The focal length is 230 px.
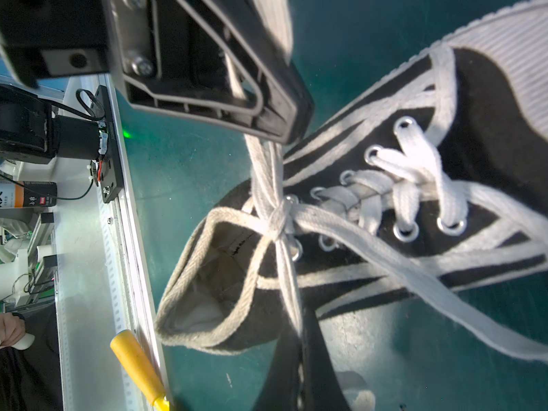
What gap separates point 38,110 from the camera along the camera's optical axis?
0.349 m

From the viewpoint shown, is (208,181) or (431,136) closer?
(431,136)

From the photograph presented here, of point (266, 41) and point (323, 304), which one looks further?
point (323, 304)

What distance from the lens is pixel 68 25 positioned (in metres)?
0.081

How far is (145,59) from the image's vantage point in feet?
0.289

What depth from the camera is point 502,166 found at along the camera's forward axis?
0.236 feet

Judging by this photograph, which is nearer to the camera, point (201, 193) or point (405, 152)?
point (405, 152)

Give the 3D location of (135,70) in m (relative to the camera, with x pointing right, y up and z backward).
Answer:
(-0.052, 0.048, -0.089)

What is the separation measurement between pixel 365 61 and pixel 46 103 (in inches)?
17.49

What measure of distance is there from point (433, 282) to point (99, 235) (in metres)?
0.540

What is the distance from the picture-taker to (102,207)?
0.452 metres

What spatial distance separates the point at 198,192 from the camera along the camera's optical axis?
0.846 feet

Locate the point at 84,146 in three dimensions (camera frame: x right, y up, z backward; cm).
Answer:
(-30.1, 8.9, -39.4)

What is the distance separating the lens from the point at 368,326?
0.472ft

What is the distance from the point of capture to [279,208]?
0.299 feet

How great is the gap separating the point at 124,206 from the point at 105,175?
0.240ft

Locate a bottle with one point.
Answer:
[11, 195]

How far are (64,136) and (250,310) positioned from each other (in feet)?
1.404
